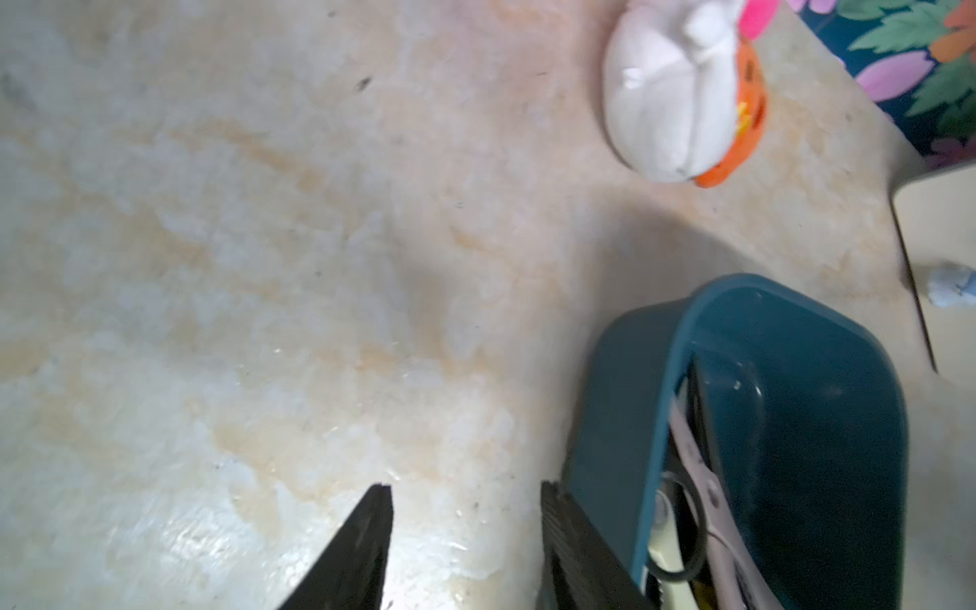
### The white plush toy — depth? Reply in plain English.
The camera is 16.0 cm from the white plush toy.

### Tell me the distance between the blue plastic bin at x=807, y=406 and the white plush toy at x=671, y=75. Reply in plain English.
approx 19.6 cm

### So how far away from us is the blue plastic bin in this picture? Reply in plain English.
Roughly 20.4 cm.

